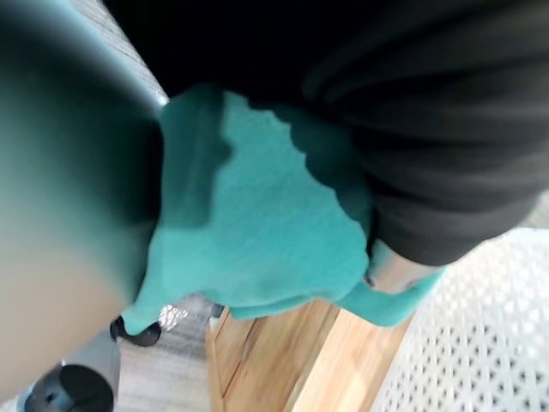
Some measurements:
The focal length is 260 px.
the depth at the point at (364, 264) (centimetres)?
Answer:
7.6 cm
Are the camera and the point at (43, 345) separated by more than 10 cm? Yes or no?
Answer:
no
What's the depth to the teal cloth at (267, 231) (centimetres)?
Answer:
6.7 cm
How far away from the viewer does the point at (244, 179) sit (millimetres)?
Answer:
64 mm
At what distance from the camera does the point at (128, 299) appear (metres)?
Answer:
0.078 m
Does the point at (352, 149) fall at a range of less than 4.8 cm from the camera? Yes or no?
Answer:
no
